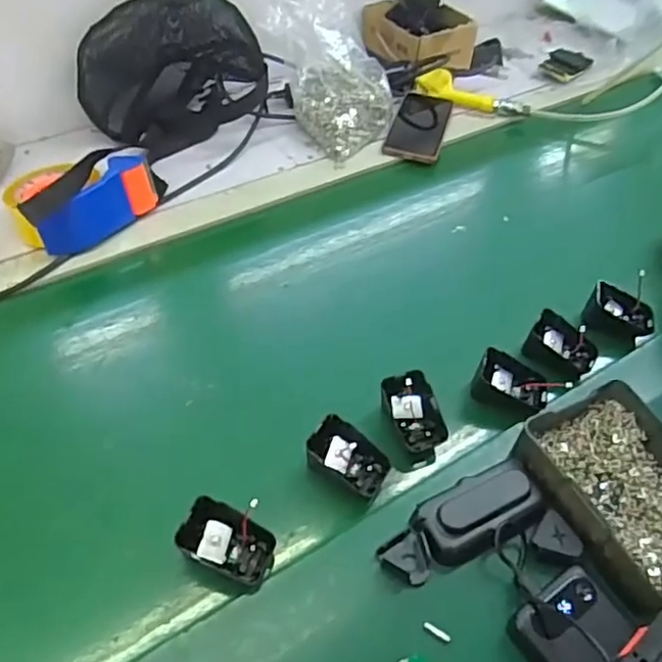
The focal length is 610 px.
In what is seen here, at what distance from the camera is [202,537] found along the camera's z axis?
0.46m

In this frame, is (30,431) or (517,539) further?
(30,431)

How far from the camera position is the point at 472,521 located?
0.47m

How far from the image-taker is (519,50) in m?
1.11

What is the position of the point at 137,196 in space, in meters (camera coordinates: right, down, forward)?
(-0.225, -0.156, 0.714)

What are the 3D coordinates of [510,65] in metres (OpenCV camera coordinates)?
(0.311, -0.461, 1.068)

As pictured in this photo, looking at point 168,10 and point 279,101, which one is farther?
point 279,101

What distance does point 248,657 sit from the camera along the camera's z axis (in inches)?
16.53

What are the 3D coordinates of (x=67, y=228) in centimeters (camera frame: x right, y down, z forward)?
(-28.5, -11.1, 66.5)

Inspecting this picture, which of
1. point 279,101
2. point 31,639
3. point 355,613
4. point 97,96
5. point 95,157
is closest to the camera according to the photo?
point 355,613

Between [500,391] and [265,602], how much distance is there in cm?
27.2

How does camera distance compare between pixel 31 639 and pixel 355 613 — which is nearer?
pixel 355 613

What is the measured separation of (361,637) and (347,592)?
3.2 cm

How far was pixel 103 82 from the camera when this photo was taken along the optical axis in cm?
81.3

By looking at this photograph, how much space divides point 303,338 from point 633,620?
42.1cm

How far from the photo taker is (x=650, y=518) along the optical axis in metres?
0.49

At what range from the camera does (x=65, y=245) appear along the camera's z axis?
26.56 inches

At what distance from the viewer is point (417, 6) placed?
1.03 m

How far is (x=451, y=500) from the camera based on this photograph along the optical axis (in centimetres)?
48.3

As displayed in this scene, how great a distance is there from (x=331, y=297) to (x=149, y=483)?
29.1 centimetres

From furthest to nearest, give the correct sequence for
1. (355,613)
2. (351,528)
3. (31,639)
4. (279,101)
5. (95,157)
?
(279,101)
(95,157)
(31,639)
(351,528)
(355,613)

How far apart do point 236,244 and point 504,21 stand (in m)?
0.86

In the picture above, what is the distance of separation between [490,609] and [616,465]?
0.17 metres
